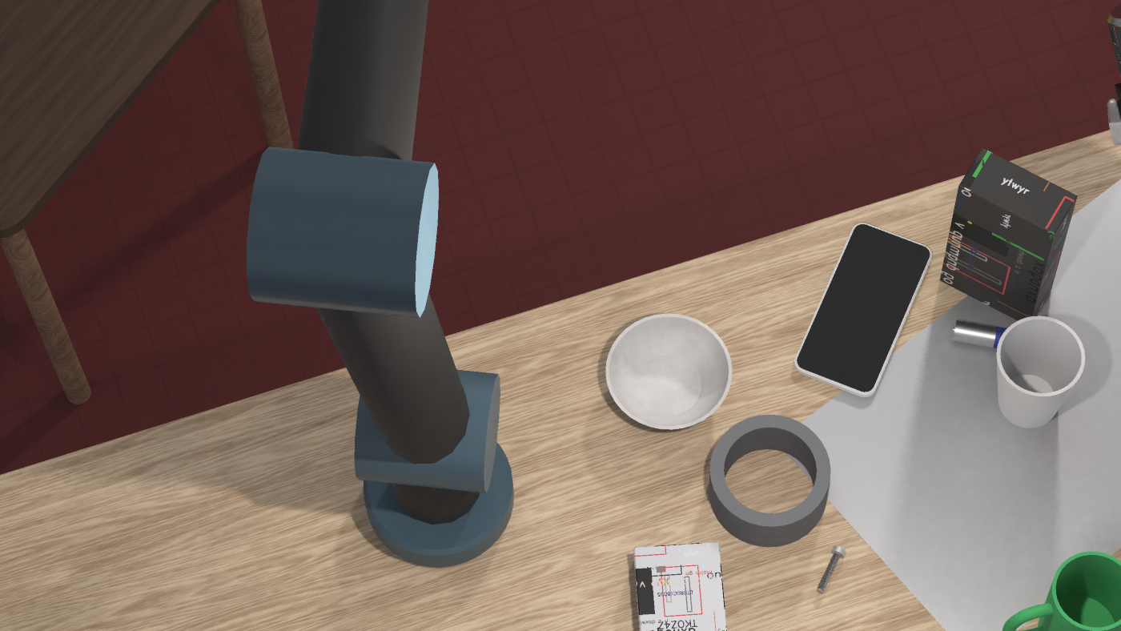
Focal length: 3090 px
Say the depth of the bowl seen at (668, 371). Approximately 262 cm
how far away is the cup seen at (1037, 369) from the camera in this shot Approximately 260 cm
What's the 3D distance the bowl seen at (668, 371) to the cup seen at (1037, 369)? Approximately 31 cm
Can you tell if the bolt seen at (831, 565) is closer to the camera than the point at (547, 54)? (Y/N) Y
